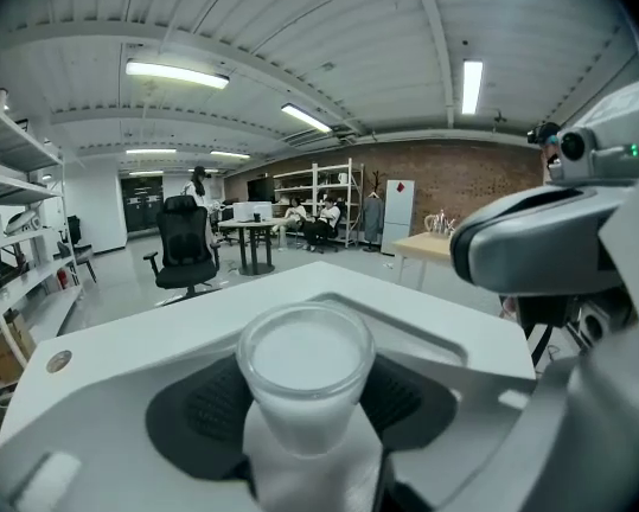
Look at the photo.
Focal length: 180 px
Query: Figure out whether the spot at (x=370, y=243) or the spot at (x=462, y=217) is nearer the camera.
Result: The spot at (x=462, y=217)
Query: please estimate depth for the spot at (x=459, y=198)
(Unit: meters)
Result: 2.22 m
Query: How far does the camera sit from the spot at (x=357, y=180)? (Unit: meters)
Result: 3.04 m
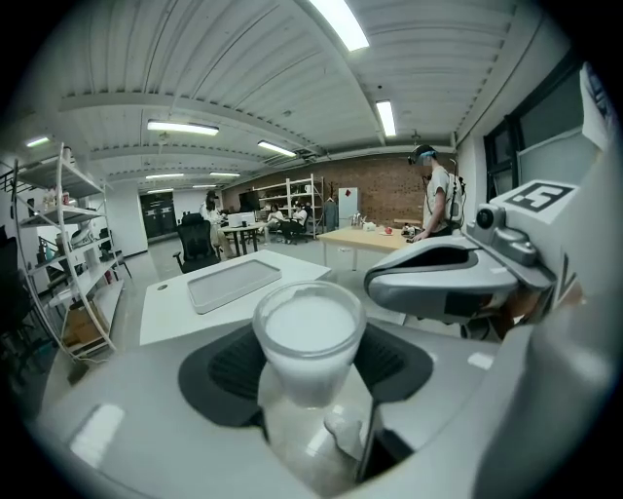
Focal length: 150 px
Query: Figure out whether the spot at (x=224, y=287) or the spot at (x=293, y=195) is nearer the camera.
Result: The spot at (x=224, y=287)
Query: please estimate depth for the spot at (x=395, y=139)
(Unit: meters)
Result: 2.21 m
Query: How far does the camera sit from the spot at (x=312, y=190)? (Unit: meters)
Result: 3.05 m
